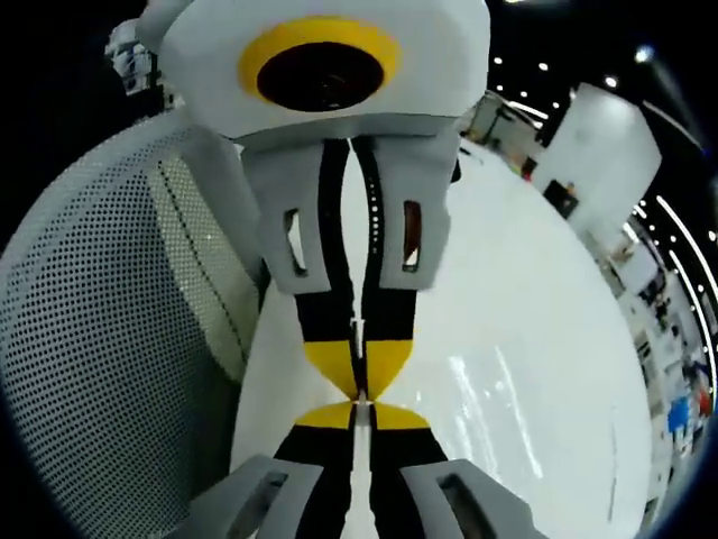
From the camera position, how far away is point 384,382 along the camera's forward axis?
107 mm

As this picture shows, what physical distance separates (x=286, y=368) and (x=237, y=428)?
0.193 feet

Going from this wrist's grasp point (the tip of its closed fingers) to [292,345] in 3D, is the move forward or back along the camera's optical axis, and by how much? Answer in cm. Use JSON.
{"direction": "forward", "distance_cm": 4.6}

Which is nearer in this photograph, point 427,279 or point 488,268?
point 427,279

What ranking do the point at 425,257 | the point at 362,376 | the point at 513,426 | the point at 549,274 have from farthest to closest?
the point at 549,274, the point at 513,426, the point at 362,376, the point at 425,257

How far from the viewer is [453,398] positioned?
0.179 m

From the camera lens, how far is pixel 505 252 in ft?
1.204

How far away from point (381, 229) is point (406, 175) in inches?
0.89

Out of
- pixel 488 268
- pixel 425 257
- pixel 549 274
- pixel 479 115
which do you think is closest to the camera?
pixel 425 257

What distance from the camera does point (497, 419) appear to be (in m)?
0.172

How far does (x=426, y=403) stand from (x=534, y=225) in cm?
67.4

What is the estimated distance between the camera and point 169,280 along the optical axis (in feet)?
0.385

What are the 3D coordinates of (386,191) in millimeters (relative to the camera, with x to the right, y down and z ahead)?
(10, -35, 81)

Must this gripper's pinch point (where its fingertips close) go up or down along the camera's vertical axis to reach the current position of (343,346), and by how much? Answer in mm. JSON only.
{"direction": "up", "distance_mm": 29}

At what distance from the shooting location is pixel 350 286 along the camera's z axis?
10.3 cm

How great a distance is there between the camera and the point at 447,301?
247mm

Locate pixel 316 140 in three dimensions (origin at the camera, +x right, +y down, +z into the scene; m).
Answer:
(-0.015, -0.051, 0.072)

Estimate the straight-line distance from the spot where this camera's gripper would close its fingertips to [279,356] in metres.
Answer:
0.080

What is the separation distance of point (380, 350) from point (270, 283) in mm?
138

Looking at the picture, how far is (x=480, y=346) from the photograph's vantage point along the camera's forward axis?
221 millimetres

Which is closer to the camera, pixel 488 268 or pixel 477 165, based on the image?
pixel 488 268

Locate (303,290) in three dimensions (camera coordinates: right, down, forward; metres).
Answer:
(-0.023, 0.001, 0.095)

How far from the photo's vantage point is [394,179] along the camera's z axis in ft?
0.259

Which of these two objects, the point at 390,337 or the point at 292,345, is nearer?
the point at 390,337

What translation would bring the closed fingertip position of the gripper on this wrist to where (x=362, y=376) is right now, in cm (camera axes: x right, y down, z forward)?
(-1.0, -1.0, -1.4)

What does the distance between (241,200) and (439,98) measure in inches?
7.32

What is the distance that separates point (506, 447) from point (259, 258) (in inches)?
11.85
